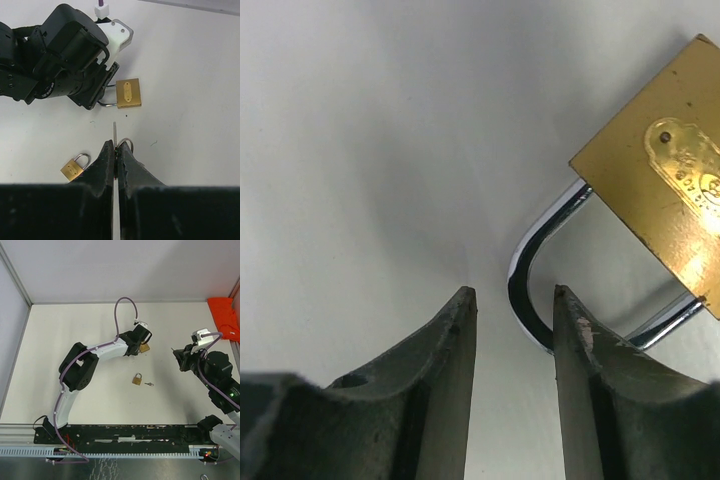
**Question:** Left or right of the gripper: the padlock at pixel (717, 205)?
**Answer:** Should be right.

